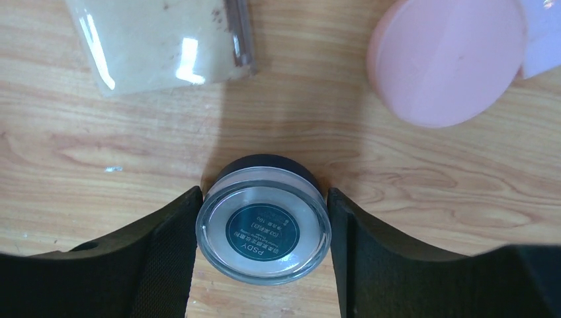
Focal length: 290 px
- Say the depth of the pink disc seen at (446,49). I need it in millimetres. A rough figure will do.
- The pink disc seen at (446,49) appears at a camera distance of 105 mm.
- What width must the gripper clear to close on the compact seen at (263,228)? I need it in millimetres. A rough figure will do.
- A gripper closing on the compact seen at (263,228) needs an opening of about 59 mm.
- In the actual world, the compact seen at (263,228) is how far from the pink disc seen at (446,49)? I need it in millimetres. A rough figure will do.
- Taking depth into account, the compact seen at (263,228) and the pink disc seen at (446,49) are 104 mm apart.
